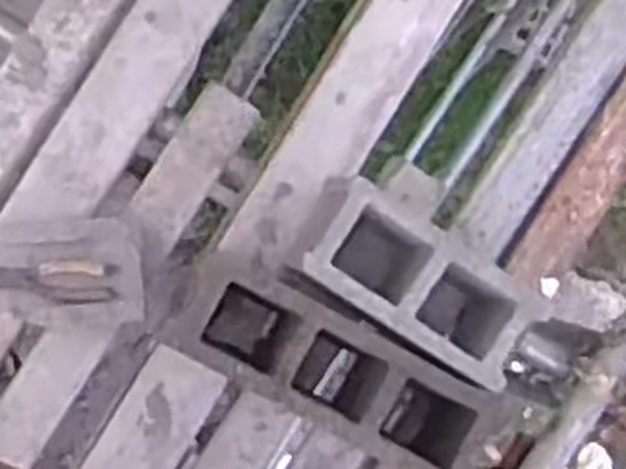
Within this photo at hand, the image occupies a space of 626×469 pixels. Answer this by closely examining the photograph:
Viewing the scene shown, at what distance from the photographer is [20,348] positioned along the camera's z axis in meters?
1.40

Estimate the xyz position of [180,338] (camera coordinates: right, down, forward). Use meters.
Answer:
(-0.157, 0.124, 1.276)

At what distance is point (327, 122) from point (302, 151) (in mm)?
52

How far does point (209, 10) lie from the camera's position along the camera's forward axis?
4.870 ft

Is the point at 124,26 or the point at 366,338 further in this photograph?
the point at 124,26

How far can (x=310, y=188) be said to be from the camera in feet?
4.84

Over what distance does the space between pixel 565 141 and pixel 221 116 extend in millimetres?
476

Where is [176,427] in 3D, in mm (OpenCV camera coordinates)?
(-186, 263, 1456)

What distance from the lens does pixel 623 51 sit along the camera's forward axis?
1579 mm

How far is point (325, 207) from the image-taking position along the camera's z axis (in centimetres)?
142.4

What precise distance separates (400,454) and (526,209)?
1.374ft

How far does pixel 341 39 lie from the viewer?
1.51m

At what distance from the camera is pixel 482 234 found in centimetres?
149.3

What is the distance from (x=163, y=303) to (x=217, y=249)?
0.337 ft

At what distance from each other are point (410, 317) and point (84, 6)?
1.987ft

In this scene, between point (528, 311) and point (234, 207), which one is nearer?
point (528, 311)

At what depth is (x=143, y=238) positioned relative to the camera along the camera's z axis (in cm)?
140.9

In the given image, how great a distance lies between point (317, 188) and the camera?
1464 mm

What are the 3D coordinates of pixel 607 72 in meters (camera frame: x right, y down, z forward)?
(0.413, -0.226, 1.583)

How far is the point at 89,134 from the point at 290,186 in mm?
278

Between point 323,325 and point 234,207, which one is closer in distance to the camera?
point 323,325
